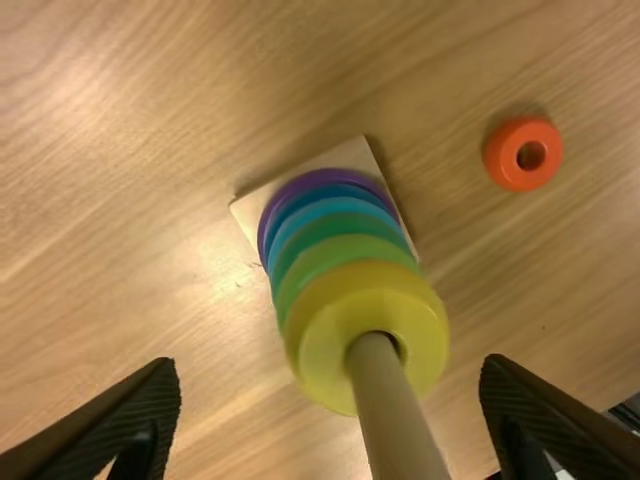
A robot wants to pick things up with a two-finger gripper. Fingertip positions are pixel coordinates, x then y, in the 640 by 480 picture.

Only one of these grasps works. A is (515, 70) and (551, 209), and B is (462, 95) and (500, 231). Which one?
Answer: A

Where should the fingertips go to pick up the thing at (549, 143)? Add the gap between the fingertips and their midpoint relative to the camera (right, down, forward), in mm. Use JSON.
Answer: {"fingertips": [[500, 205], [531, 97]], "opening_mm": 65, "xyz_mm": [115, -51, 234]}

